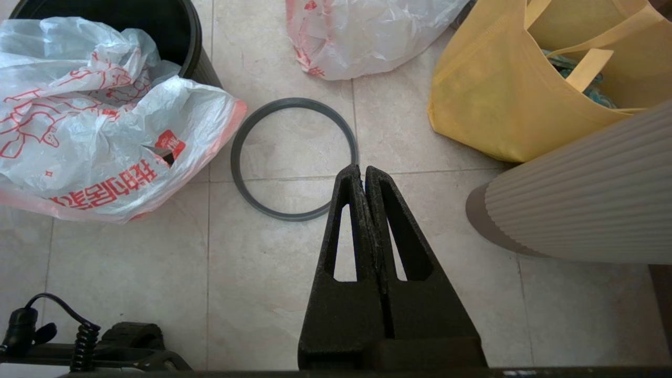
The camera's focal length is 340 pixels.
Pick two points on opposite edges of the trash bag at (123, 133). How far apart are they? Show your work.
Physical size ≈ 28.4 cm
Edges: (123, 31), (123, 222)
Size in the image = 222 - 31 = 191 px
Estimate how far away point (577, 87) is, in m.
0.387
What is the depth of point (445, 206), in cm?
66.3
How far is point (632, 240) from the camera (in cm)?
35.4
